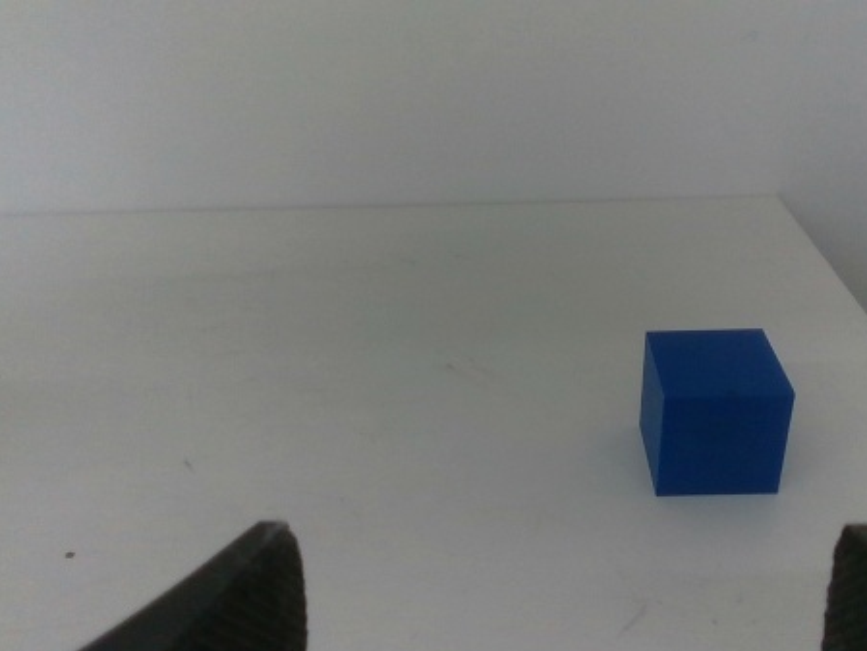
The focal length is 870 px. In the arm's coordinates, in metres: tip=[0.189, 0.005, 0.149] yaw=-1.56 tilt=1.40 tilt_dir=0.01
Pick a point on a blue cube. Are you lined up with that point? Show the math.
Blue cube: pixel (719, 393)
Spot straight below the gripper: below the picture
Offset right in the picture ≈ 0.070 m
Offset up in the picture ≈ 0.199 m
Picture right, in the arm's axes = (cos(yaw), sin(yaw)) = (cos(-1.56), sin(-1.56)) = (0.011, -1.000)
Picture up, in the arm's axes = (-sin(yaw), cos(yaw)) = (1.000, 0.011)
Move = offset right · picture right + offset up · picture up = 0.070 · (0.011, -1.000) + 0.199 · (1.000, 0.011) = (0.200, -0.068) m
Target = tip + move = (0.189, 0.005) + (0.200, -0.068) = (0.389, -0.063) m
Distance to move = √(0.200² + (-0.068)²) = 0.211 m
Lined up (within 0.02 m)? 0.211 ≥ 0.02, so no
